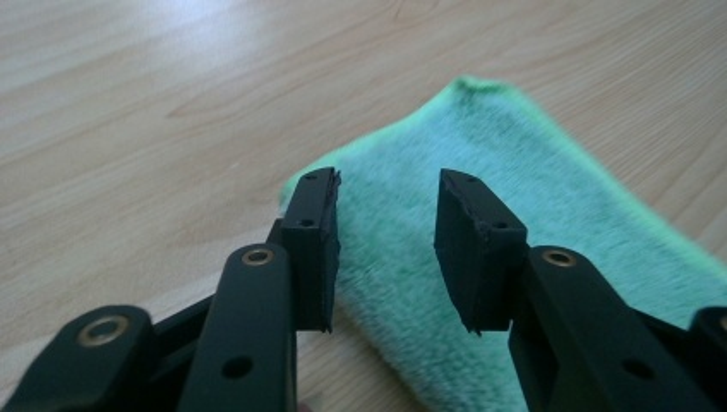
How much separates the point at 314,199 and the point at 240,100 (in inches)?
3.83

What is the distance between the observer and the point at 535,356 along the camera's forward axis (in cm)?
7.2

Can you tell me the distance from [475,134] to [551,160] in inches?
1.38

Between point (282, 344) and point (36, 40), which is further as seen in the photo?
point (36, 40)

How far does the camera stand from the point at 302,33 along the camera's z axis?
0.189 m

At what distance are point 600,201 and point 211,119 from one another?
0.171 m

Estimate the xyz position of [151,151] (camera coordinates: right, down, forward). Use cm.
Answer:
(-8.7, -2.2, 15.2)

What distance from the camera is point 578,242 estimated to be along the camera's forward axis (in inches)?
5.70

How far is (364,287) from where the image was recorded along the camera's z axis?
121 mm

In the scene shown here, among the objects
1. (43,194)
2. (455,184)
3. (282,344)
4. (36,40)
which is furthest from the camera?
(36,40)

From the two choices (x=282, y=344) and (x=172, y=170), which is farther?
(x=172, y=170)

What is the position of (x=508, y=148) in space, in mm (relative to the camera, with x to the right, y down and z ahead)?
(65, -26, 166)

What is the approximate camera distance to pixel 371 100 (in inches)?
6.90

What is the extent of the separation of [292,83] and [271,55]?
20 mm

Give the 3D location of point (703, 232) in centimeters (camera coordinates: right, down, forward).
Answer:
(15.1, 1.2, 16.4)

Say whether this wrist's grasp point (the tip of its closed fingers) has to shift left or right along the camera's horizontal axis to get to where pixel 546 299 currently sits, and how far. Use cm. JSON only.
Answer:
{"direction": "right", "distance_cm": 2.2}

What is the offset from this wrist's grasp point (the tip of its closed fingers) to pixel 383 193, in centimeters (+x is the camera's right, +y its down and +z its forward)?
(-0.2, -0.7, 3.3)

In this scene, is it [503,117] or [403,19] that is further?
[403,19]

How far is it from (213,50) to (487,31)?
145 mm

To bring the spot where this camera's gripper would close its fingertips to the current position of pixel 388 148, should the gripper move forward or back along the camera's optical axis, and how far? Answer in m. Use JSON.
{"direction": "forward", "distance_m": 0.046}

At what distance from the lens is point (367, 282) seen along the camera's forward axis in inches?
4.80

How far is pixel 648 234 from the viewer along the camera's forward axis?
0.149 metres

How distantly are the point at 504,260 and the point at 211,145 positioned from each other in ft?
0.417

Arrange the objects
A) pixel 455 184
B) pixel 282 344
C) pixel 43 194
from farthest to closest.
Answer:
pixel 43 194 → pixel 455 184 → pixel 282 344

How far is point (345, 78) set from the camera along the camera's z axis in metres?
0.179

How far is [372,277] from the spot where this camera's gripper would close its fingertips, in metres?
0.025

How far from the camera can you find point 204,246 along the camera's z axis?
13.8cm
